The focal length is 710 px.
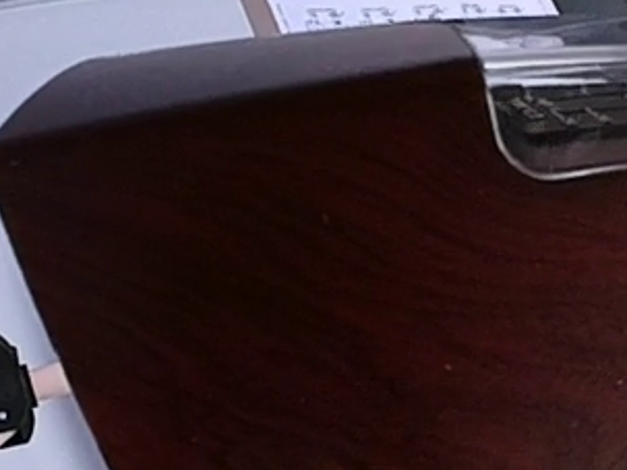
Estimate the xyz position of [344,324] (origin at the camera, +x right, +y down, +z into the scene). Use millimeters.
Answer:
(4, 11, 88)

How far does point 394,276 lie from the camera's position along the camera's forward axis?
0.087 m

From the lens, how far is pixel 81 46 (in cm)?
79.4

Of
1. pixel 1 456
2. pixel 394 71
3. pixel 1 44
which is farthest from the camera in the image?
pixel 1 44

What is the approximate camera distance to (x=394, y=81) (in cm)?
8.0

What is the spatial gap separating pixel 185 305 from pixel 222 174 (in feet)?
0.057

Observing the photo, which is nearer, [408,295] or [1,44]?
[408,295]

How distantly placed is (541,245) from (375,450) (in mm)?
36

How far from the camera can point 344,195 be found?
0.083 meters

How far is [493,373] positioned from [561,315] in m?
0.012

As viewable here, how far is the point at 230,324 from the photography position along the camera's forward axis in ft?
0.287

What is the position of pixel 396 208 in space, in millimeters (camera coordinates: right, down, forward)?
(10, -3, 84)

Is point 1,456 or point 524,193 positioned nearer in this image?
point 524,193

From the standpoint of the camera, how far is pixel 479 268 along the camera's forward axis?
0.087m

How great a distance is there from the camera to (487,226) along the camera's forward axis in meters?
0.085

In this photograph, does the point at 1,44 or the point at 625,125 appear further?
the point at 1,44

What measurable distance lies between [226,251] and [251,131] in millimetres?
15

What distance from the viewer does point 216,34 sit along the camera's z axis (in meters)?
0.868

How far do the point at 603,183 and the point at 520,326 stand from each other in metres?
0.021

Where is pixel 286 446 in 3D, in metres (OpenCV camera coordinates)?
(-0.003, 0.029, 0.093)

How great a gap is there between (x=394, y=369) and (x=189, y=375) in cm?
2.7

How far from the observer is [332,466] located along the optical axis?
0.311ft

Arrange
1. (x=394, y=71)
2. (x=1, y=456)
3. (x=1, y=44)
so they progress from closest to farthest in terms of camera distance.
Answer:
(x=394, y=71), (x=1, y=456), (x=1, y=44)
